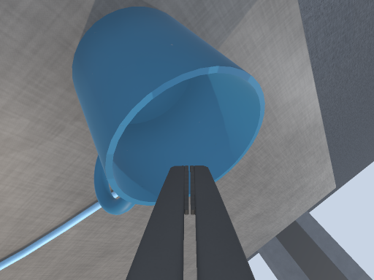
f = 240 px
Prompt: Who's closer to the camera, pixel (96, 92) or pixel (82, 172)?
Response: The nearer one is pixel (96, 92).

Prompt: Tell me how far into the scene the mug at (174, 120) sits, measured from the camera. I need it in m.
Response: Its depth is about 0.198 meters.

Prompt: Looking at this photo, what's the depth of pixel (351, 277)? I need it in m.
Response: Roughly 1.711 meters from the viewpoint.

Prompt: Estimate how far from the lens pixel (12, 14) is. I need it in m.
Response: Pixel (12, 14) sits about 0.122 meters away.

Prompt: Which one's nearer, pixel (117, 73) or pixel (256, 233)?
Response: That's pixel (117, 73).

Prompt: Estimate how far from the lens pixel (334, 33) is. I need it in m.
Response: Somewhere near 1.355 meters.

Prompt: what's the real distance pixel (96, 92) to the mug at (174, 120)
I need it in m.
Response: Roughly 0.090 meters.

